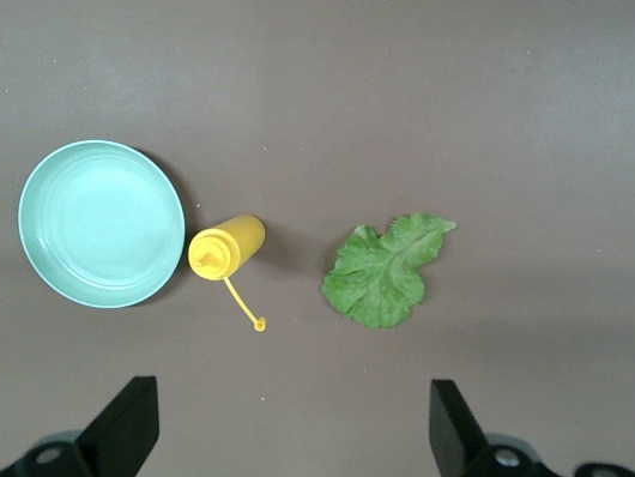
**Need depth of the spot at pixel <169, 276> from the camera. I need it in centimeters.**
Looks like 54.8 cm.

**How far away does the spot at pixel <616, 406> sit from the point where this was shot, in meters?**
The spot at pixel <616, 406> sits about 0.566 m away.

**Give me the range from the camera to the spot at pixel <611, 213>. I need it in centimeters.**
The spot at pixel <611, 213> sits about 52.7 cm away.

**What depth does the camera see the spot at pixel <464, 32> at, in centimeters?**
Somewhere near 50.3 cm.

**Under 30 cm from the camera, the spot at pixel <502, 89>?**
No.

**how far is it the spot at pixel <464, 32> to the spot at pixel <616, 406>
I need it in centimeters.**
48.8 cm or so.

